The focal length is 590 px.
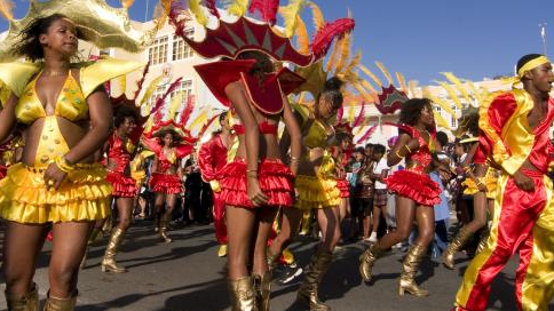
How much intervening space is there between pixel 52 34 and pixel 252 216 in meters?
1.67

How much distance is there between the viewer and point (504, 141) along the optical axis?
4.82 m

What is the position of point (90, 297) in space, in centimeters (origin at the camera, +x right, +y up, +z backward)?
(-173, -132, -559)

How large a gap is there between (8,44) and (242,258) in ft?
6.74

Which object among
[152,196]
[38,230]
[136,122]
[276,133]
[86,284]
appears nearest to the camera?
[38,230]

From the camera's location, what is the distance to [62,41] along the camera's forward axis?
3.49 metres

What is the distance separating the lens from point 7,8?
167 inches

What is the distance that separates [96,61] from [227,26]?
1108 mm

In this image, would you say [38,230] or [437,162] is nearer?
[38,230]

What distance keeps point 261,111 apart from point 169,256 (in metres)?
5.40

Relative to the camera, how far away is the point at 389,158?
6.60m

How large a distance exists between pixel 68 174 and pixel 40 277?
363 centimetres

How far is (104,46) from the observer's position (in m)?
3.92

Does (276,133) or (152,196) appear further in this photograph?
(152,196)

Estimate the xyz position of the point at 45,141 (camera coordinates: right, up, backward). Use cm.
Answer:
(-131, 8, -332)

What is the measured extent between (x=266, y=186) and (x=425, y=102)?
3508mm

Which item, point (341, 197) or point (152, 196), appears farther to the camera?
point (152, 196)

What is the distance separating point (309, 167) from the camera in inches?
242

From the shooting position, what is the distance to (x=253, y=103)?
3.96 metres

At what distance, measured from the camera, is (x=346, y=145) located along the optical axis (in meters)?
11.2

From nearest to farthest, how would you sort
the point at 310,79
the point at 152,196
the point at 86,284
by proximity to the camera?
the point at 310,79 → the point at 86,284 → the point at 152,196

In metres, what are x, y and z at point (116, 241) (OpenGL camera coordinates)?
(-1.99, -1.06, -7.37)

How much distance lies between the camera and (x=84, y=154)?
127 inches
